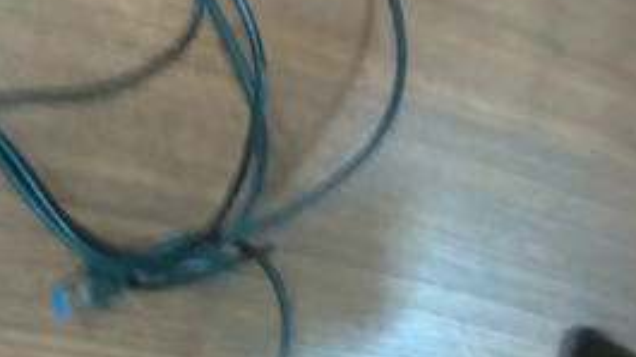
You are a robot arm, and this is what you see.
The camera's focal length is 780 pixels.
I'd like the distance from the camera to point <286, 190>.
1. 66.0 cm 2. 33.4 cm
2. 33.4 cm
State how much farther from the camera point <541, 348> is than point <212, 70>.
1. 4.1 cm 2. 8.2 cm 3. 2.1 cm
2. 8.2 cm
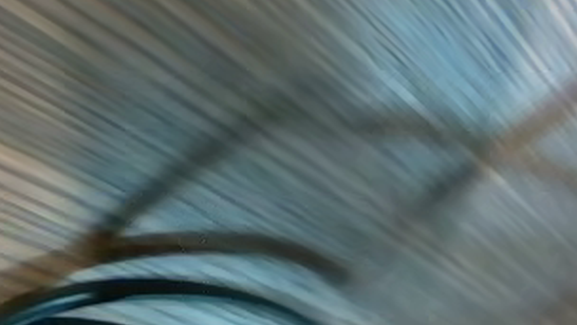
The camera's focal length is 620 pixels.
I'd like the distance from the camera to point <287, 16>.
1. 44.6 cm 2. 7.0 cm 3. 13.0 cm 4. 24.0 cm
2. 7.0 cm
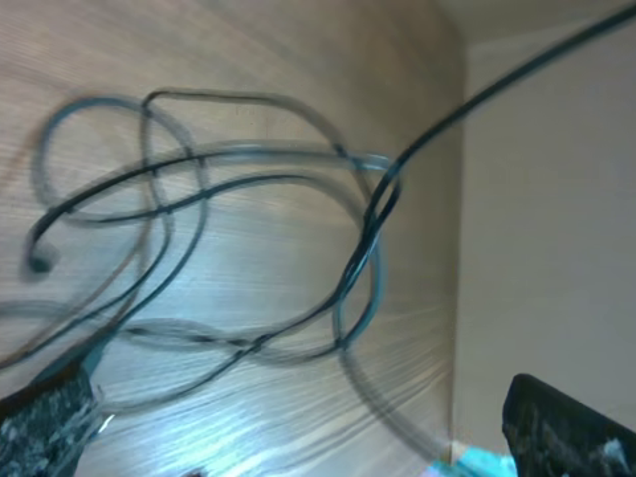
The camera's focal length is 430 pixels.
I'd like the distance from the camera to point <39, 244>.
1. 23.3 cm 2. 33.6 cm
1. 23.3 cm
